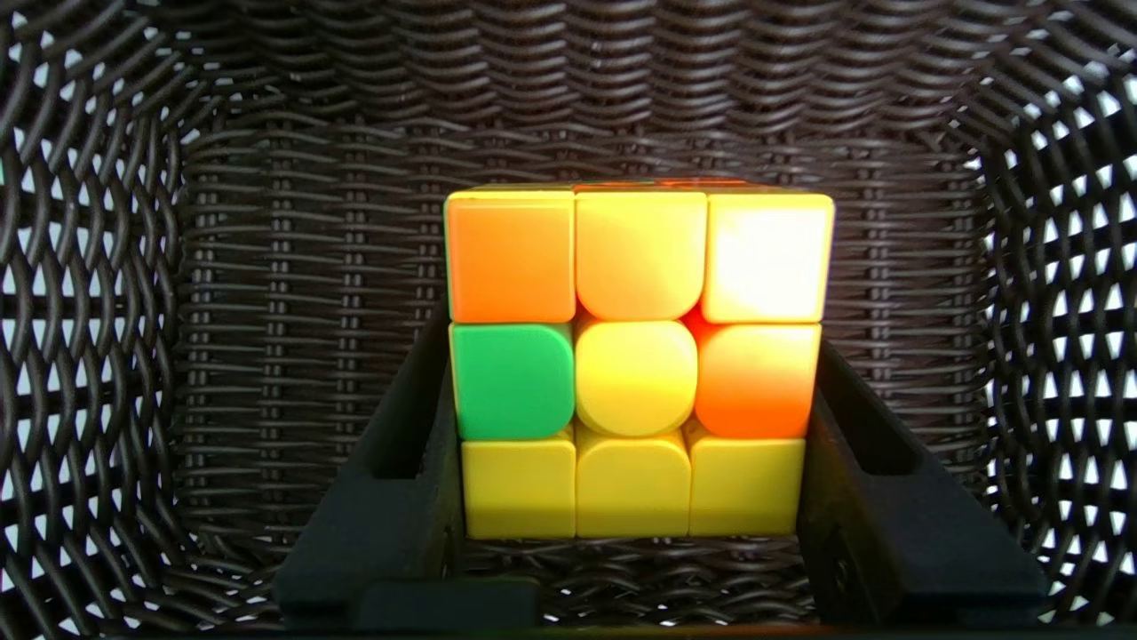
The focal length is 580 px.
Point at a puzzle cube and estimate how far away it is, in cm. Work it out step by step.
Position in the image: (635, 378)
Opposite edges: (576, 378), (696, 378)
Span in the image = 696 - 576 = 120 px
Physical span ~ 2.0 cm
Distance from the camera = focal length * physical span / span in the image = 580 * 2.0 / 120 = 9.7 cm
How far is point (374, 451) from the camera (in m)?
0.09
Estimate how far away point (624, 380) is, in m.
0.09
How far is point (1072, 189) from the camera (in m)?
0.14
